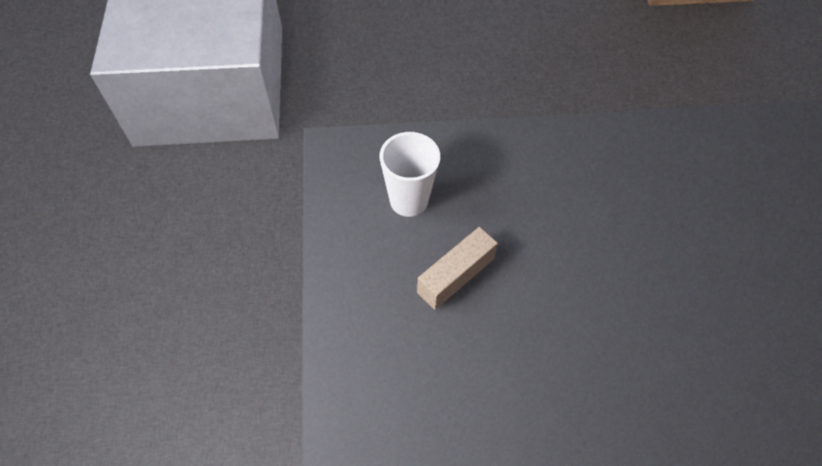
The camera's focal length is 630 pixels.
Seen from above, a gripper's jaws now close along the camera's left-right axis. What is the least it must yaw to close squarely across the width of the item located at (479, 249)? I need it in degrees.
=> Around 46 degrees.
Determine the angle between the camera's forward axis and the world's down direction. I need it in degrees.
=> Around 30 degrees.
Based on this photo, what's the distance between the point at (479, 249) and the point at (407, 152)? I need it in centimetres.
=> Around 15.3 cm.
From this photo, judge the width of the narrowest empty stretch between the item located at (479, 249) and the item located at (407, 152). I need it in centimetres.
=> Around 7.5 cm.
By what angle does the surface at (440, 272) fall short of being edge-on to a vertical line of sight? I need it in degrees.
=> Around 90 degrees.
